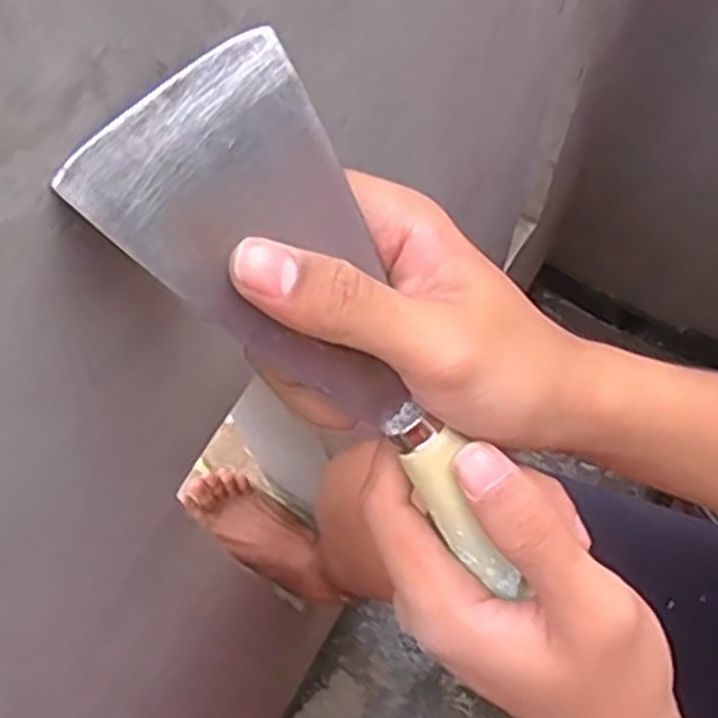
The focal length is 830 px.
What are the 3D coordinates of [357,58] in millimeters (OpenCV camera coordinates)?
(0, -120, 329)

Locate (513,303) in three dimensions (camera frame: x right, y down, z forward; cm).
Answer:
(4.7, -1.7, 25.2)

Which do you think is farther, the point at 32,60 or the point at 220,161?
the point at 220,161

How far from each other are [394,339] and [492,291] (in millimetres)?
37

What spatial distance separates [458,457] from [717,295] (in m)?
1.338

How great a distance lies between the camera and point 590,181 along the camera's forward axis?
1.353 meters

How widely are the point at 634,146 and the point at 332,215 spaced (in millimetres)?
1124

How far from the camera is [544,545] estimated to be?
241 millimetres

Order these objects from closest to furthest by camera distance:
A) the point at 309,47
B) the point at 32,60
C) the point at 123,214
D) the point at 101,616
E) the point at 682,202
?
the point at 32,60
the point at 123,214
the point at 309,47
the point at 101,616
the point at 682,202

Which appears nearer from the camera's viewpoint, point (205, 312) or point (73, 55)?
point (73, 55)

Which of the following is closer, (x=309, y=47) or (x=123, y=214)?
(x=123, y=214)

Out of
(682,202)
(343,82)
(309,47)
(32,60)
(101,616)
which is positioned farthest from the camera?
(682,202)

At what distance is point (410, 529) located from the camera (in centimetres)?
26.2

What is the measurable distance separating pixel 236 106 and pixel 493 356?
3.88 inches

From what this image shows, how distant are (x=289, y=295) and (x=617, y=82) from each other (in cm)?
106.8

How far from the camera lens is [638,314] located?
63.67 inches

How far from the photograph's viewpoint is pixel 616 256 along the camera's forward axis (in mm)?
1485

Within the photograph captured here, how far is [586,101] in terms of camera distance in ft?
3.991

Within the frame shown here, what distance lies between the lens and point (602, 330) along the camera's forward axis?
5.512 ft

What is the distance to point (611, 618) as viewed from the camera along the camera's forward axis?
0.239 metres

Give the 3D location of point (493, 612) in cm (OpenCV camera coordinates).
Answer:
(4.1, 7.8, 25.5)

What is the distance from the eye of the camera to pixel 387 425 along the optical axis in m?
0.254

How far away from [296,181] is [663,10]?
37.95 inches
